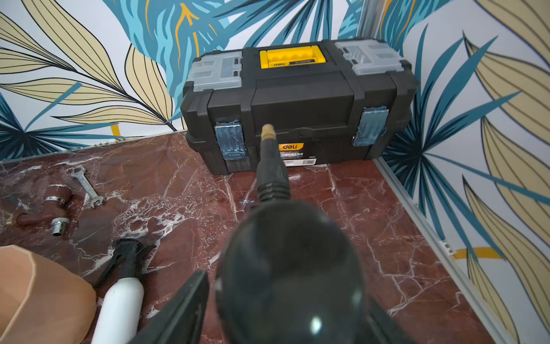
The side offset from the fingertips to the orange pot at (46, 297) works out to 257 mm left.
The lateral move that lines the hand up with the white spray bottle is 204 mm left.
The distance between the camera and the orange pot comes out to 221 mm.
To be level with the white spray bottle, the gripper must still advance 91 mm.
